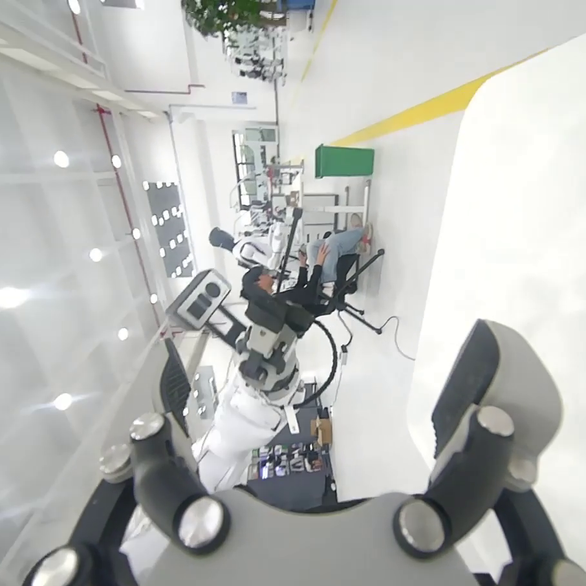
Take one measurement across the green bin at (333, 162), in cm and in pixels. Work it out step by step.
Actual span ≈ 48.6 cm
Edges: (315, 161), (373, 161)
Span in pixels = 373 - 315 = 58 px
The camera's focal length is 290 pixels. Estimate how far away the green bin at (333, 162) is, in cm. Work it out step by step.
Distance from the camera = focal length × actual span / span in pixels = 290 × 48.6 / 58 = 243.0 cm
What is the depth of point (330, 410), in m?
4.619
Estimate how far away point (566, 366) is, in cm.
27.0
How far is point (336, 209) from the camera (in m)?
2.611
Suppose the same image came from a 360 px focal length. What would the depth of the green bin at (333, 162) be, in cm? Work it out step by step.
Distance from the camera = focal length × actual span / span in pixels = 360 × 48.6 / 58 = 301.7 cm
